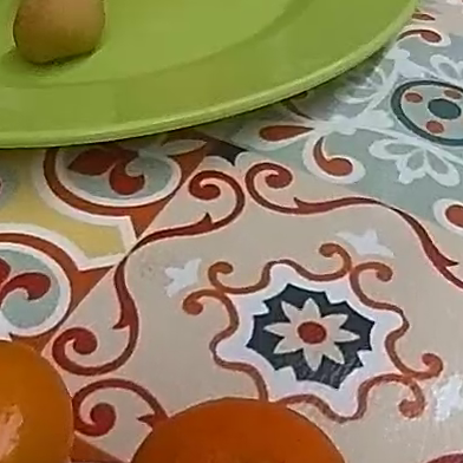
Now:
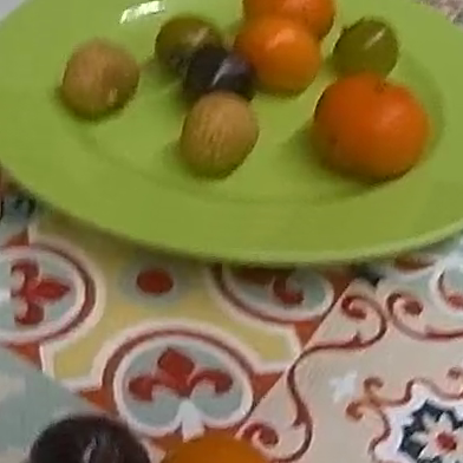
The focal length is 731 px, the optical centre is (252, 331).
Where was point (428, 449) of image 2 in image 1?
[286, 342]
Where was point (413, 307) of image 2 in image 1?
[280, 178]
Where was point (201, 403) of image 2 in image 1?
[12, 311]
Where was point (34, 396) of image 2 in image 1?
out of view
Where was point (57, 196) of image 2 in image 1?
out of view
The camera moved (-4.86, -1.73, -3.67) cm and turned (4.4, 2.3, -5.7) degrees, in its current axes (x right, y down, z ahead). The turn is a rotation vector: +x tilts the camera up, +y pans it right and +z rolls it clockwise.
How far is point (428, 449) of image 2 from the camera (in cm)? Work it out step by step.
Same point in image 1: (286, 342)
Lens distortion: too large to triangulate
Estimated depth ≈ 19.5 cm
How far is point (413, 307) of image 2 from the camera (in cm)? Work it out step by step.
Same point in image 1: (280, 178)
Lens distortion: small
Corrected for the turn = (280, 178) rotated by (-4.4, -2.3, 5.7) degrees = (263, 238)
Disparity in x = 263 - 413 = -150 px
Pixels from centre = 263 - 252 = 11 px
Depth = (focal length × move right - pixels from centre × move ahead) / disparity = (731 × (-4.86) - 11 × (-3.67)) / (-150) = (-3552.66 - (-40.37)) / (-150) = -3512.29 / (-150) = 23.4 cm
